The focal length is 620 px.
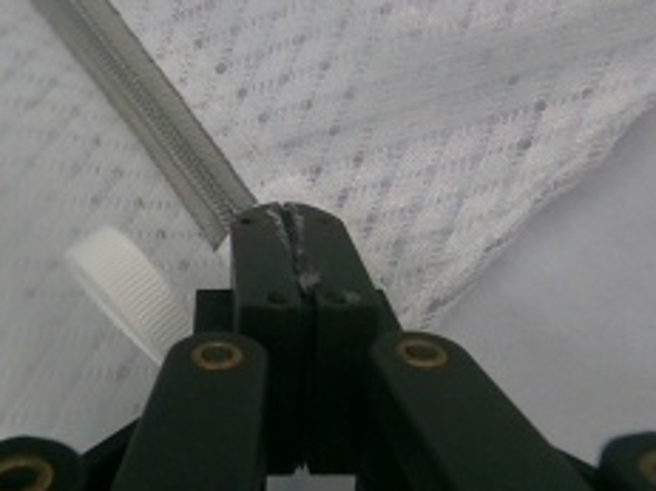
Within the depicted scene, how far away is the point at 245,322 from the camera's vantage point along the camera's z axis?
0.244ft

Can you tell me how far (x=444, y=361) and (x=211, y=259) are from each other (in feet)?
0.149

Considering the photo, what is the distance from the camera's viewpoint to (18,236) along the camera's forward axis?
98 mm

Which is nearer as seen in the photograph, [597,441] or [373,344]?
[373,344]

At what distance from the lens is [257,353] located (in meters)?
0.068

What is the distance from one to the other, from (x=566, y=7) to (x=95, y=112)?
0.303 feet

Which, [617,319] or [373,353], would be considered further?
[617,319]

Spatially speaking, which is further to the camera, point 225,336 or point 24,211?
point 24,211

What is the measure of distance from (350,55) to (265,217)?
48 mm

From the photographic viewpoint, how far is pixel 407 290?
0.111 meters

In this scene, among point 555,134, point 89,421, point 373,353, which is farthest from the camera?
point 555,134

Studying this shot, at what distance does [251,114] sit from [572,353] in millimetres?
73

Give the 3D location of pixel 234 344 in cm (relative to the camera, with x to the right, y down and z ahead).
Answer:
(-1.1, 1.1, 6.9)

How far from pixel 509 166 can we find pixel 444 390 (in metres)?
0.063

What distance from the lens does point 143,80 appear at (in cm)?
12.7

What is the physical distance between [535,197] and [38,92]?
9.5 centimetres

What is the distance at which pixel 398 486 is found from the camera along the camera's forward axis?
0.067 meters

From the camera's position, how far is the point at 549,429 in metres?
0.105

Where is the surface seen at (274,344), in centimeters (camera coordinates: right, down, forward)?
(-0.7, 1.2, 7.5)

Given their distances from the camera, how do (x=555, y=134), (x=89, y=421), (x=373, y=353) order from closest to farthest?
(x=373, y=353)
(x=89, y=421)
(x=555, y=134)

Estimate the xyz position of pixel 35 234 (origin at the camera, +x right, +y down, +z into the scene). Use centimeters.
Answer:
(-4.9, -0.2, 9.9)

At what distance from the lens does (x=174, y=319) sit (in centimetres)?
9.2

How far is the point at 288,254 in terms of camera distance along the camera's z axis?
85 millimetres
